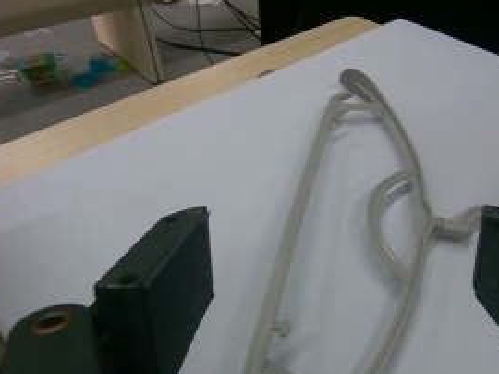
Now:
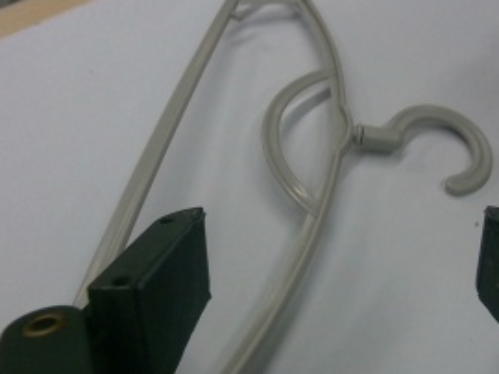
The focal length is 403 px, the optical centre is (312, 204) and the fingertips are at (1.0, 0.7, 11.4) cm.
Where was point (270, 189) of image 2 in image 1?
[371, 261]
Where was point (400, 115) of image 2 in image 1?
[468, 211]
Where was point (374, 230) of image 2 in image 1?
[452, 301]
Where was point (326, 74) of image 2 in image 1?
[411, 173]
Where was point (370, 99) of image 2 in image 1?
[442, 195]
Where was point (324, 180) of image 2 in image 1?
[414, 257]
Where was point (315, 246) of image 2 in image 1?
[412, 308]
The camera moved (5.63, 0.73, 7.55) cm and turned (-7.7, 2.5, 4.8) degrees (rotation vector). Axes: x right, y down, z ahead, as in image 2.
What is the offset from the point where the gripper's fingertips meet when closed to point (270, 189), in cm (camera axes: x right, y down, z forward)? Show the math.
Same point in image 1: (371, 261)
Lens distortion: small
With the camera's turn undone = (371, 261) rotated by (7.7, -2.5, -4.8) degrees = (355, 202)
Parallax in x = 355 - 270 = 85 px
Pixels from centre = 355 - 312 = 43 px
Depth = (focal length * move right - pixels from centre * move ahead) / parallax = (403 * 5.63 - 43 * 7.55) / 85 = (2268.89 - 324.65) / 85 = 1944.24 / 85 = 22.9 cm
Right of the camera = (x - centre x) * depth / focal length = (270 - 312) * 22.9 / 403 = -2.4 cm
Down from the camera = (y - centre y) * depth / focal length = (189 - 204) * 22.9 / 403 = -0.9 cm
From the fingertips = (right, down, depth) - fingertips = (-2.4, -0.9, 22.9) - (1.0, 0.7, 11.4) = (-3.4, -1.6, 11.5) cm
Would closing now pinch that exact spot? no
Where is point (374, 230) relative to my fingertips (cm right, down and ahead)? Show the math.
Same point in image 1: (452, 301)
Lens distortion: small
With the camera's turn undone = (452, 301) rotated by (7.7, -2.5, -4.8) degrees = (435, 233)
Parallax in x = 435 - 374 = 61 px
Pixels from centre = 435 - 312 = 123 px
Depth = (focal length * move right - pixels from centre * move ahead) / parallax = (403 * 5.63 - 123 * 7.55) / 61 = (2268.89 - 928.65) / 61 = 1340.24 / 61 = 22.0 cm
Right of the camera = (x - centre x) * depth / focal length = (374 - 312) * 22.0 / 403 = 3.4 cm
Down from the camera = (y - centre y) * depth / focal length = (230 - 204) * 22.0 / 403 = 1.4 cm
From the fingertips = (right, down, depth) - fingertips = (3.4, 1.4, 22.0) - (1.0, 0.7, 11.4) = (2.4, 0.7, 10.6) cm
Would closing now pinch that exact spot? no
